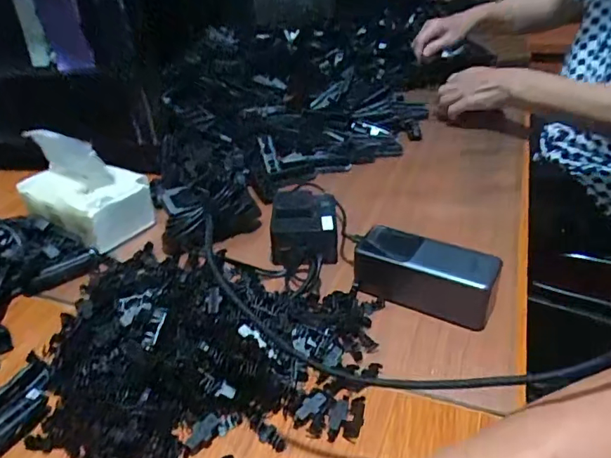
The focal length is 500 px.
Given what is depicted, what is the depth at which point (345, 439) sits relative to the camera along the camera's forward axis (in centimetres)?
36.3

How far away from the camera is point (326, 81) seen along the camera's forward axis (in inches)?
45.98

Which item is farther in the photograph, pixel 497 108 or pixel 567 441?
pixel 497 108

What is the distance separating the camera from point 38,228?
0.593 m

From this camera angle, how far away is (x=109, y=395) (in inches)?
14.88

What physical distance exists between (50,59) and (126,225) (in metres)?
0.296

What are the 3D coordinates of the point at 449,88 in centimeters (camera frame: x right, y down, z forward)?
(24.3, -23.7, 84.6)

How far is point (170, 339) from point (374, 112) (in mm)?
583

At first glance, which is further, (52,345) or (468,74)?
(468,74)

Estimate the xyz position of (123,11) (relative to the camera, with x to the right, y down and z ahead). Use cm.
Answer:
(-23.9, -28.6, 65.7)

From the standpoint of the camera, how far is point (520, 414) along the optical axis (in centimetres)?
30.0

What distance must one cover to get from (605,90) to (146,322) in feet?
2.310

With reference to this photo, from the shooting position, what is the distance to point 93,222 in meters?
0.558

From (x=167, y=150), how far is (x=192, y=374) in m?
0.419

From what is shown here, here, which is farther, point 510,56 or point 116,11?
point 510,56

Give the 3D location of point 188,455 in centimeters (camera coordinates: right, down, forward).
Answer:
(-8.4, 16.3, 36.0)

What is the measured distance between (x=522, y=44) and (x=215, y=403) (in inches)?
45.43

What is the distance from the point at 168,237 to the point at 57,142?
6.78 inches

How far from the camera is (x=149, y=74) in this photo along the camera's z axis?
0.739 metres

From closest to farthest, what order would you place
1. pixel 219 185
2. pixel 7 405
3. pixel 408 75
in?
pixel 7 405 → pixel 219 185 → pixel 408 75

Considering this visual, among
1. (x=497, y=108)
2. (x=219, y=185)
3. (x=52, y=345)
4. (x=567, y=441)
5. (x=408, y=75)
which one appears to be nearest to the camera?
(x=567, y=441)

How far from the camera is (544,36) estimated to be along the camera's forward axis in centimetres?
115.5

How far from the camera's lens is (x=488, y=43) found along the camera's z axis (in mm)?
1138
